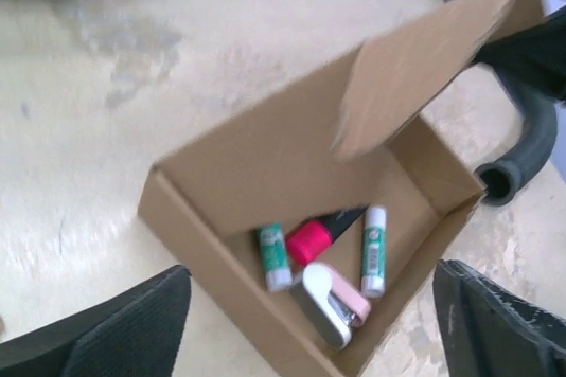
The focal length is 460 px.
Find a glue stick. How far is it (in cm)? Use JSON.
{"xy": [374, 216], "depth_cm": 42.5}
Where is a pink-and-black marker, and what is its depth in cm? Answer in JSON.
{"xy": [312, 237], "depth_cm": 37.6}
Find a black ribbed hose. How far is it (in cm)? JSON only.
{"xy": [506, 174], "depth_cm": 52.2}
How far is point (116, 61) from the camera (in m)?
0.377
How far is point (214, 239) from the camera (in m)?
0.285
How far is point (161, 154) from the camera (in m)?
0.360
